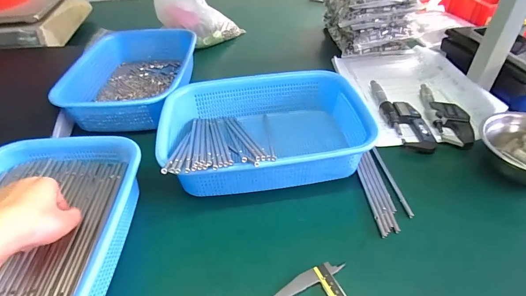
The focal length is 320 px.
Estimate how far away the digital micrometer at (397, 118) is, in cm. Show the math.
Endpoints: (371, 80), (430, 153)
Actual span ≈ 15.7 cm
Span in pixels = √((430 − 371)² + (153 − 80)²) = 94 px
Distance = focal length × actual span / span in pixels = 320 × 15.7 / 94 = 53.4 cm
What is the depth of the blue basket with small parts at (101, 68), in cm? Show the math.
Endpoints: (57, 81), (190, 81)
Actual span ≈ 25.8 cm
Span in pixels = 190 − 57 = 133 px
Distance = focal length × actual span / span in pixels = 320 × 25.8 / 133 = 62.1 cm
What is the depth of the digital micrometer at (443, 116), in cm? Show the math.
Endpoints: (420, 100), (474, 136)
Actual span ≈ 10.7 cm
Span in pixels = √((474 − 420)² + (136 − 100)²) = 65 px
Distance = focal length × actual span / span in pixels = 320 × 10.7 / 65 = 52.7 cm
